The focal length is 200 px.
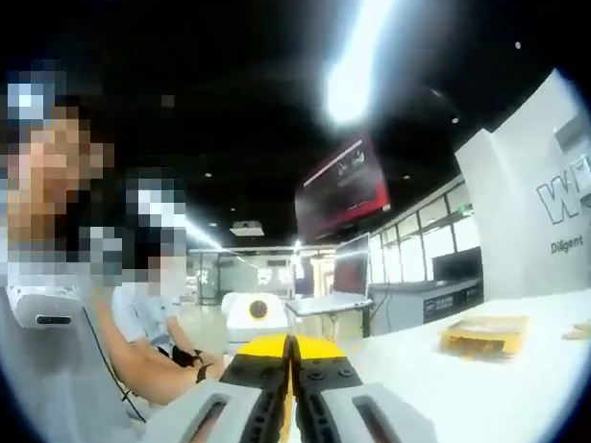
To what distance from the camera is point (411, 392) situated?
0.733 feet

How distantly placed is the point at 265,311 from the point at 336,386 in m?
0.20

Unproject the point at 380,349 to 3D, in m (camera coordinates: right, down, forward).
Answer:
(0.255, 0.374, 0.487)

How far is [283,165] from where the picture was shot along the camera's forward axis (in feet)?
9.26

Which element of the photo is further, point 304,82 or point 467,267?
point 467,267

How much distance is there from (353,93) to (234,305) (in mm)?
2029

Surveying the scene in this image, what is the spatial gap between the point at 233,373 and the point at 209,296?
15.371ft

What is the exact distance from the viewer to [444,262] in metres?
3.00

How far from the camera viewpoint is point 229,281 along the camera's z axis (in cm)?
427.0

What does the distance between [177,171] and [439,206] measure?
15.568 ft

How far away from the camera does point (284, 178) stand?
10.092 feet

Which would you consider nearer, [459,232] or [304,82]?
[304,82]

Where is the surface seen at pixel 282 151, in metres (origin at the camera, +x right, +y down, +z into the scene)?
(-0.171, -0.914, 2.562)

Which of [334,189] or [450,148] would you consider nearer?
[334,189]

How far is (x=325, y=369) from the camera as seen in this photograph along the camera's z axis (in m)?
0.07

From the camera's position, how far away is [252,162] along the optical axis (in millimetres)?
2702

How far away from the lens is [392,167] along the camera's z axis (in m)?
2.98

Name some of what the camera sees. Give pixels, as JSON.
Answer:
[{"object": "yellow carton", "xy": [483, 333]}]
